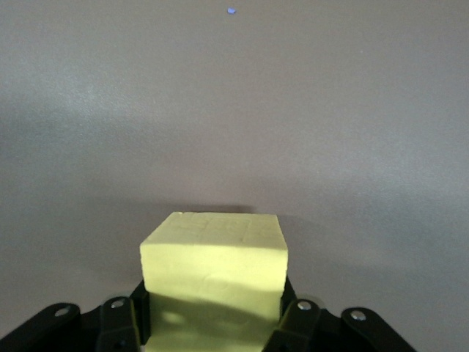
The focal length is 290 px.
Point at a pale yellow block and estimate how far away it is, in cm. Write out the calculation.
Location: (214, 267)
Endpoints: (145, 282), (284, 282)
Apparent size = 284 - 145 = 139 px
Actual size ≈ 6.0 cm
Distance = focal length * actual size / apparent size = 290 * 6.0 / 139 = 12.5 cm
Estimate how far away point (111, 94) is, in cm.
19.3
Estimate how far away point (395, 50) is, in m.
0.193
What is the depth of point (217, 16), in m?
0.190
